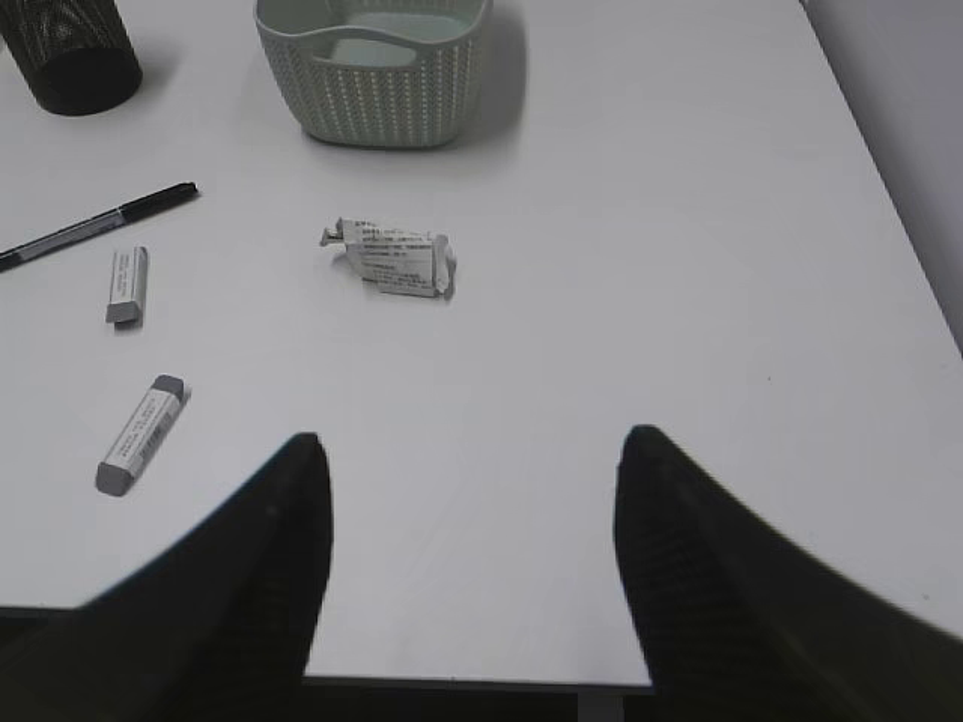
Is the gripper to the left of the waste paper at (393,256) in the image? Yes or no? no
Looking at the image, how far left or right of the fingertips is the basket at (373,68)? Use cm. left by 5.7cm
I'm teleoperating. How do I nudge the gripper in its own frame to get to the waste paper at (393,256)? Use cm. left by 4.3cm; down by 6.3cm; forward by 30.8cm
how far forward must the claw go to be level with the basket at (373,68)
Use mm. about 393mm
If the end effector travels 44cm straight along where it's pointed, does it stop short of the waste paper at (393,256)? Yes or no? no
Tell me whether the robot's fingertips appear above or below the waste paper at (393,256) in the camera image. below
